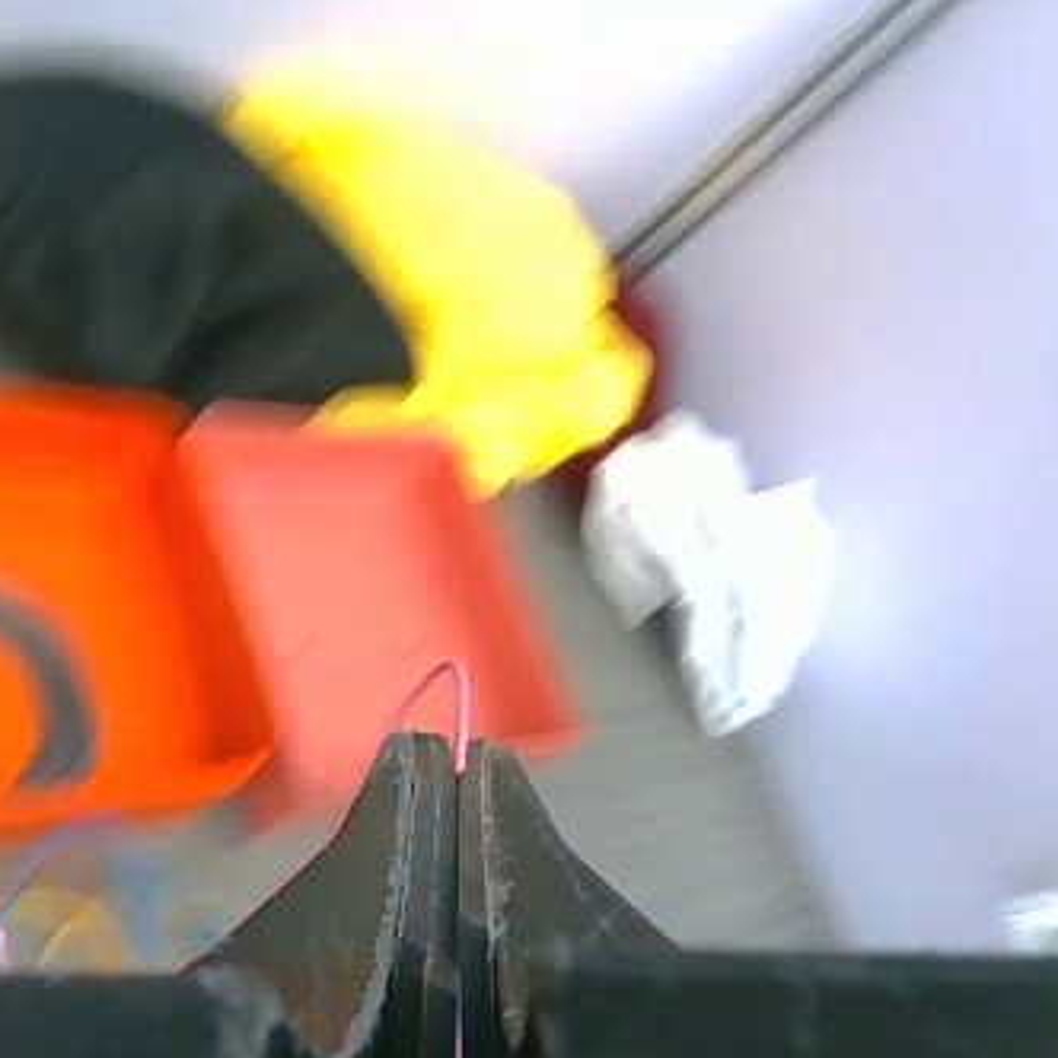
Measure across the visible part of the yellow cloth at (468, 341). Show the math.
Actual size ≈ 24.6 cm
Endpoints: (395, 113), (513, 480)
Size in the image = √((513 − 395)² + (480 − 113)²) = 386 px
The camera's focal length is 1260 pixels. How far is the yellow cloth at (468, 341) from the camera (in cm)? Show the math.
Depth = focal length × actual size / size in the image = 1260 × 24.6 / 386 = 80.3 cm
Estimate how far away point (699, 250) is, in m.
0.97
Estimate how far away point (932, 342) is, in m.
0.85
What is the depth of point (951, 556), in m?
0.84
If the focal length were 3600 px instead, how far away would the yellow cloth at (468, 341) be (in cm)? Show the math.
Depth = focal length × actual size / size in the image = 3600 × 24.6 / 386 = 229.4 cm
